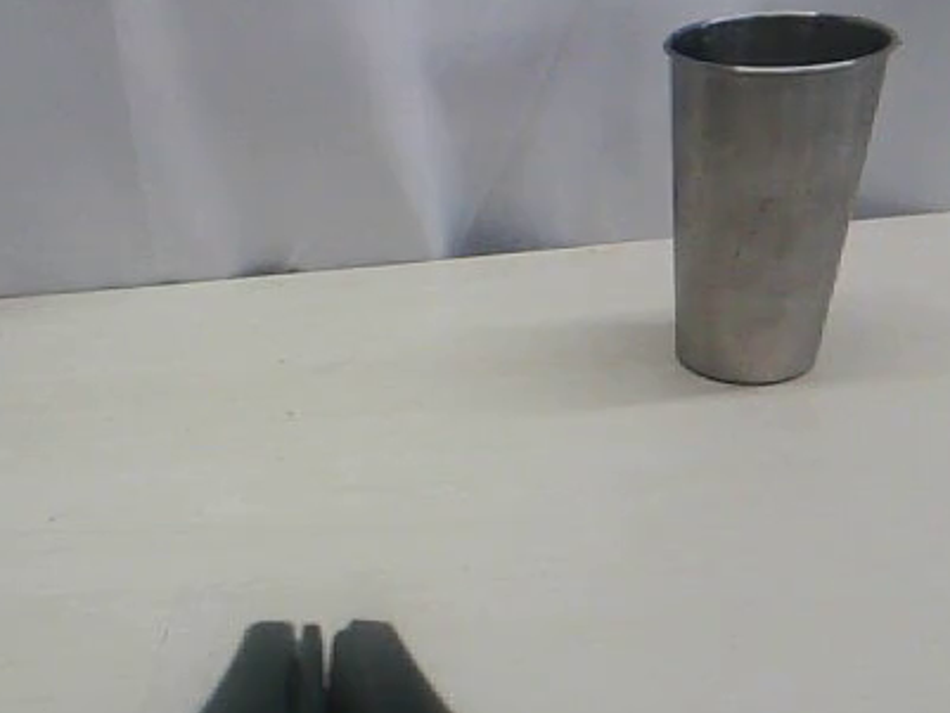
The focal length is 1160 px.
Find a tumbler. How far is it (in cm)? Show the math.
Pixel: (768, 195)
Endpoints: (781, 13), (781, 382)
Apparent span = 382 - 13 = 369 px
True span ≈ 16.4 cm
Distance = focal length × true span / apparent span = 1160 × 16.4 / 369 = 51.6 cm
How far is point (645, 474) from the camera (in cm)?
47.5
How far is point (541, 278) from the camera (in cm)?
64.5
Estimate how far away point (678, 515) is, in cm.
44.9
